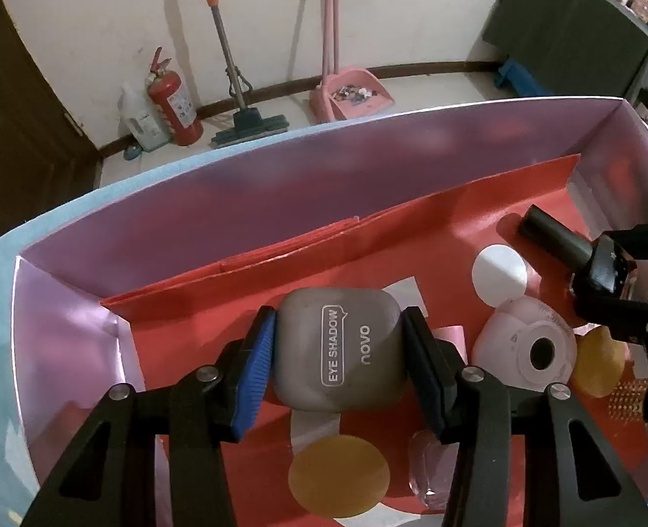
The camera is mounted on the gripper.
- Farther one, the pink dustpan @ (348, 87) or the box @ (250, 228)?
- the pink dustpan
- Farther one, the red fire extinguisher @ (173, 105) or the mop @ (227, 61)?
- the red fire extinguisher
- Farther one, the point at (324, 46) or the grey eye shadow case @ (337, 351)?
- the point at (324, 46)
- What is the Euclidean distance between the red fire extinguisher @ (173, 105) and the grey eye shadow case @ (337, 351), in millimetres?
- 1087 mm
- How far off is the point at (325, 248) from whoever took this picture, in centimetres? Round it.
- 12 cm
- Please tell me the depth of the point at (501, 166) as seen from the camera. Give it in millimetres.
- 124 mm
